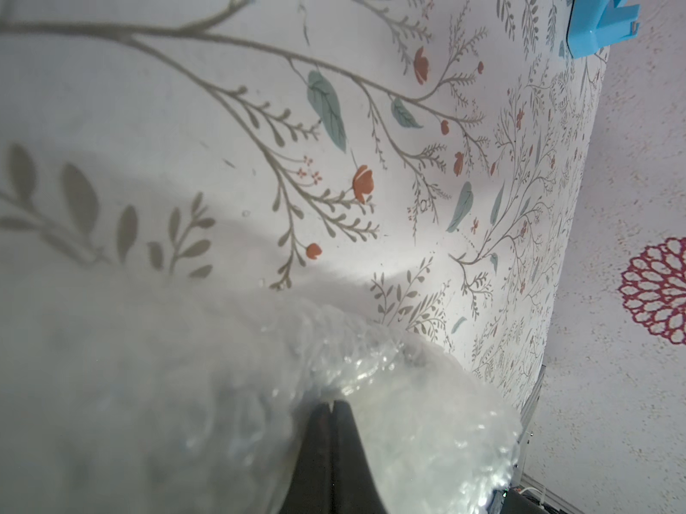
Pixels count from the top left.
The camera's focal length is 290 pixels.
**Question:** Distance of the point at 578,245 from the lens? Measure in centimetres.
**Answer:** 54 cm

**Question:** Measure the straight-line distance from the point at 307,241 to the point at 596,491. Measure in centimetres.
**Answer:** 88 cm

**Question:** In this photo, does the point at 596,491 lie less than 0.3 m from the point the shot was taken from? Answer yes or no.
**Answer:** no

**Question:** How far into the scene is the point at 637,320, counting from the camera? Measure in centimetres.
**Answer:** 50 cm

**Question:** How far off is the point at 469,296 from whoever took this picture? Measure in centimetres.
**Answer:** 21 cm

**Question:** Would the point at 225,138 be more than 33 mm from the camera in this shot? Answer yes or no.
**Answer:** yes

